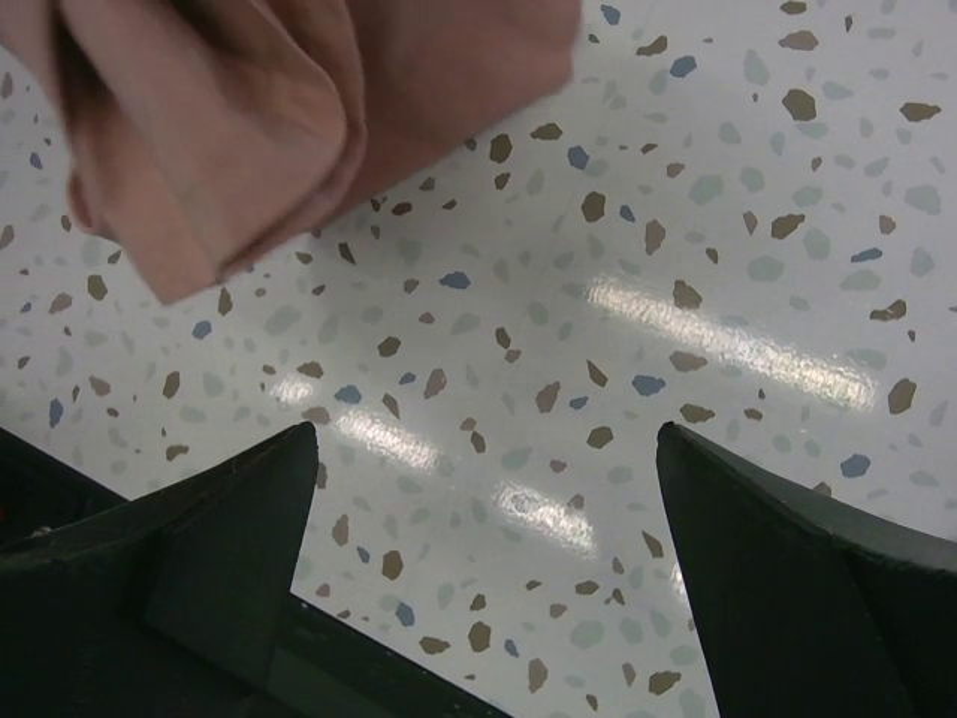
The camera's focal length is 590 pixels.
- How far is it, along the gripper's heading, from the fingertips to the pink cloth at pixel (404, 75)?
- The pink cloth at pixel (404, 75): 28.6 centimetres.
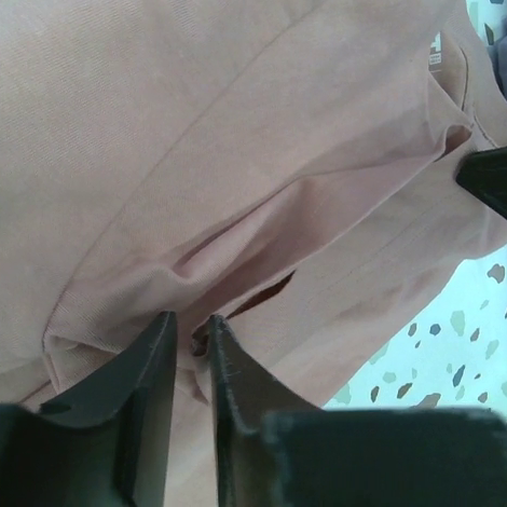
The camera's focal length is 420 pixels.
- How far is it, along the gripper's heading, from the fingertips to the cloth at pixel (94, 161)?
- The cloth at pixel (94, 161): 2.9 centimetres.
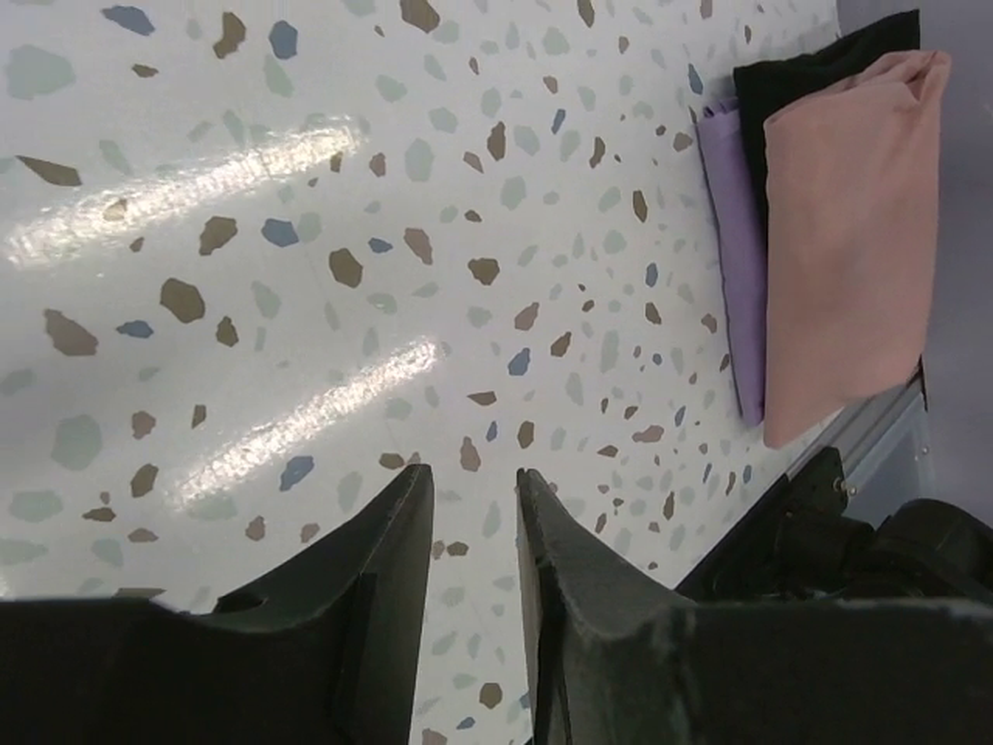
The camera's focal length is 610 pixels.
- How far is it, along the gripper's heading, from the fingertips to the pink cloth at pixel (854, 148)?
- The pink cloth at pixel (854, 148): 28.5 centimetres.
